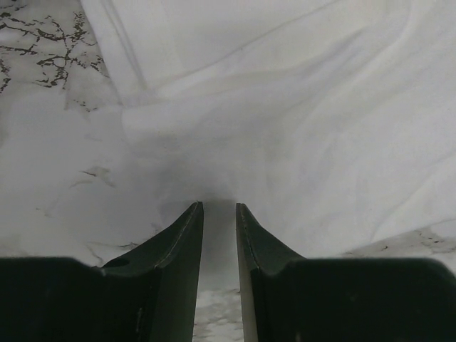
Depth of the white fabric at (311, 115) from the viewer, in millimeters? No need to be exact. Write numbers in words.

one hundred forty-six millimetres

